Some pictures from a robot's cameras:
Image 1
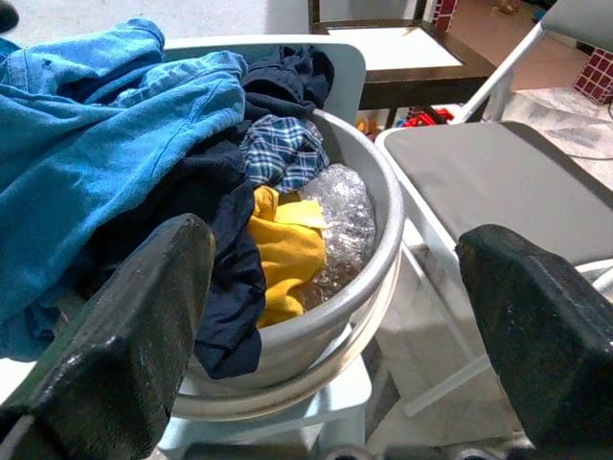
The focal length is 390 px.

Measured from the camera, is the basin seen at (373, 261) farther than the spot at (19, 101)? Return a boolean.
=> True
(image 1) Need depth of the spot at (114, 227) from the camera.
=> Approximately 9.5in
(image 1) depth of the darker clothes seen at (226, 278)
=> Approximately 9.5in
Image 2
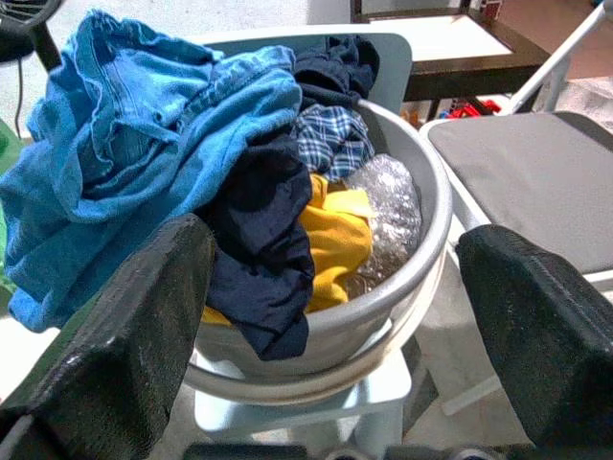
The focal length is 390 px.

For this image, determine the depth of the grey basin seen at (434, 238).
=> Approximately 12.6in
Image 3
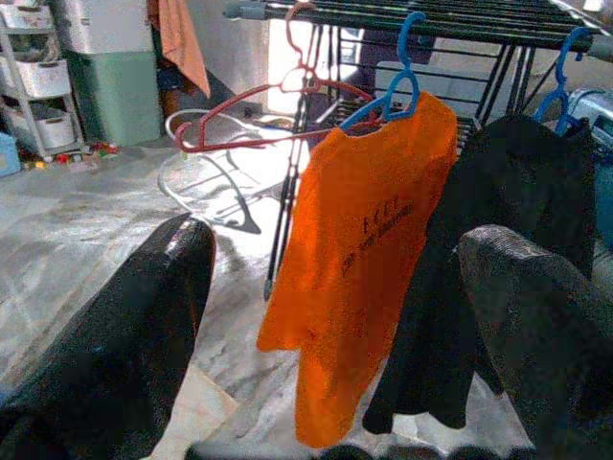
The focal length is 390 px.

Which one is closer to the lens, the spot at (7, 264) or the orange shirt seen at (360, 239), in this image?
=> The orange shirt seen at (360, 239)
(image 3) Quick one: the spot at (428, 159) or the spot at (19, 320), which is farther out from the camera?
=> The spot at (19, 320)
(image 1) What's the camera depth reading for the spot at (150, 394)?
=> Approximately 2.7in
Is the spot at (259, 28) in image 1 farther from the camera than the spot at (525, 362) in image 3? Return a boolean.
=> True
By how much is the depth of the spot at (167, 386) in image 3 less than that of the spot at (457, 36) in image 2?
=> 36.5in
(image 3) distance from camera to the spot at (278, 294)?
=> Approximately 17.6in
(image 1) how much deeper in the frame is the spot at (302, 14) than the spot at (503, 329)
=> Approximately 44.2in
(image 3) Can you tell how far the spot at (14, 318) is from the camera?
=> Approximately 40.6in
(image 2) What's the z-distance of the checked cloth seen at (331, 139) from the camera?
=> Approximately 13.4in
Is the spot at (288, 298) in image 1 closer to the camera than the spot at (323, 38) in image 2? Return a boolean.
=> True
